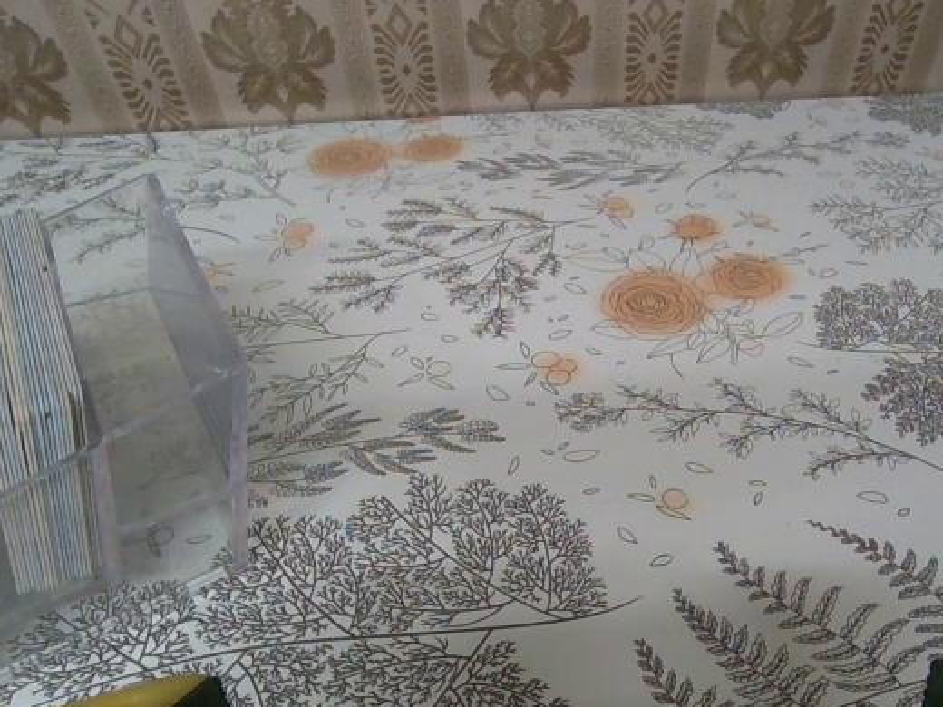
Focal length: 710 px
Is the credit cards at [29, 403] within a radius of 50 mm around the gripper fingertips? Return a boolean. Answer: false
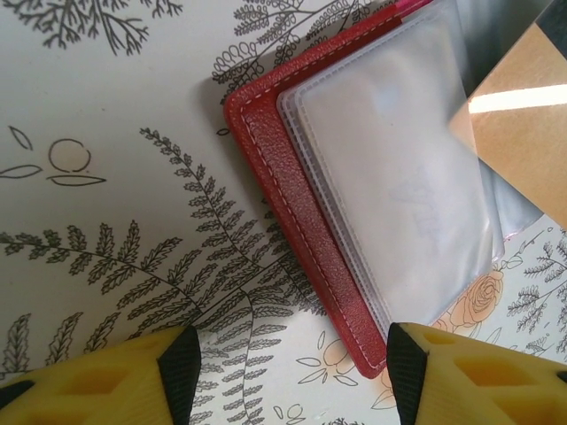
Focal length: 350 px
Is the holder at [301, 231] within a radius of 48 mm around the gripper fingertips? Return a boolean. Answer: true
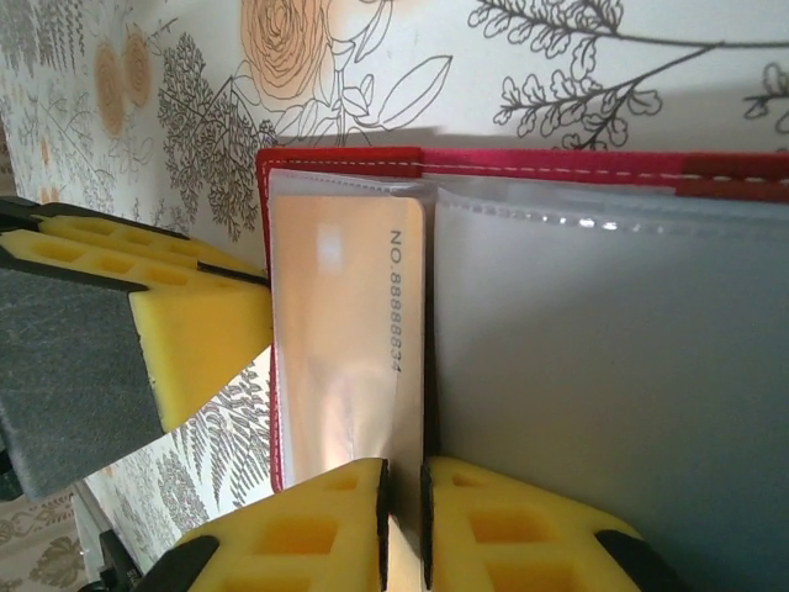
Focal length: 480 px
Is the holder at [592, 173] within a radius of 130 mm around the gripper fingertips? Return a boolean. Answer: true
